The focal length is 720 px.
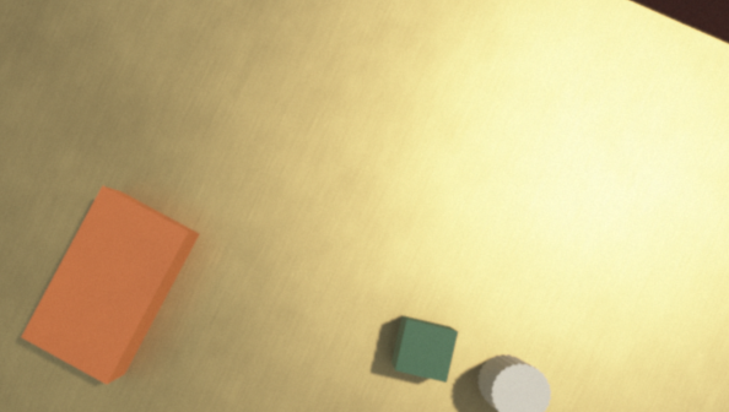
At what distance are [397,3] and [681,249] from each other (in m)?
0.17

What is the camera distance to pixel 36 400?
1.048 feet

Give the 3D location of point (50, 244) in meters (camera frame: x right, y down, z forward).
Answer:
(-0.145, 0.018, 0.325)

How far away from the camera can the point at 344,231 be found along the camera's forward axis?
33.0cm

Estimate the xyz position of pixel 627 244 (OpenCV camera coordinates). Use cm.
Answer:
(11.8, 1.8, 33.5)

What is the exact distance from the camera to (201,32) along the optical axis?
33.4cm

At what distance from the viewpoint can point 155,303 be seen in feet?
1.01

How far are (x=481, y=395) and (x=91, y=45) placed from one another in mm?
241

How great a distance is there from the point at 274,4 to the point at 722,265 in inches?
9.22

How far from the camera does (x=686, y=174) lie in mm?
338

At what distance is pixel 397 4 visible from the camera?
339mm

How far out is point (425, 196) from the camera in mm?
333

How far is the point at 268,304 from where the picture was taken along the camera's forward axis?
0.33 metres
